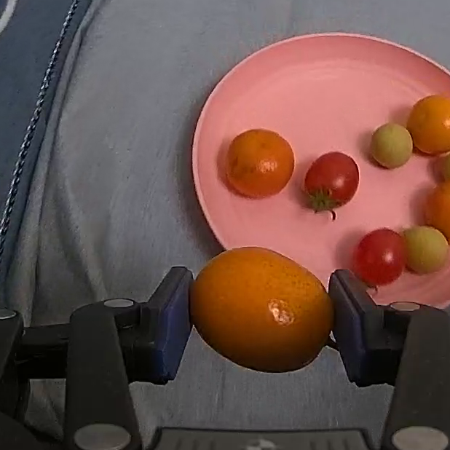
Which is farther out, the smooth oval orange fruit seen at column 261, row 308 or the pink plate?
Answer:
The pink plate
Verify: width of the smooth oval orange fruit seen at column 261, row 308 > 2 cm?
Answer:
Yes
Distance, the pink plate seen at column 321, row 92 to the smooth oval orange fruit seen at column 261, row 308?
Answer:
24.9 cm
